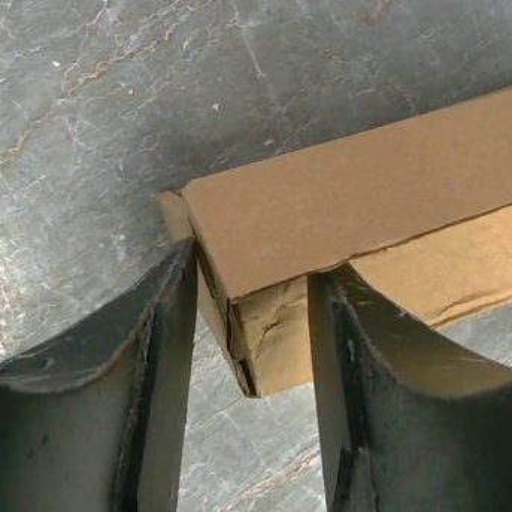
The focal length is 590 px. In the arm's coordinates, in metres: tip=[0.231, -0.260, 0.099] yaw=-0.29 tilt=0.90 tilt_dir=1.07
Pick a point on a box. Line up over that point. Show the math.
Box: at (464, 208)
Where the gripper would land: (250, 257)
Offset right in the picture ≈ 0.047 m
Offset up in the picture ≈ 0.013 m
Picture right, in the arm's axes = (cos(yaw), sin(yaw)) = (cos(-0.29), sin(-0.29)) = (0.958, -0.286)
Picture up, in the arm's axes = (-sin(yaw), cos(yaw)) = (0.286, 0.958)
Move = offset right × picture right + offset up × picture up = 0.047 × (0.958, -0.286) + 0.013 × (0.286, 0.958) = (0.049, -0.001) m
New position = tip + move = (0.231, -0.260) + (0.049, -0.001) = (0.280, -0.261) m
Length of the move = √(0.049² + (-0.001)²) = 0.049 m
Already lined up (within 0.02 m)? 0.049 ≥ 0.02, so no
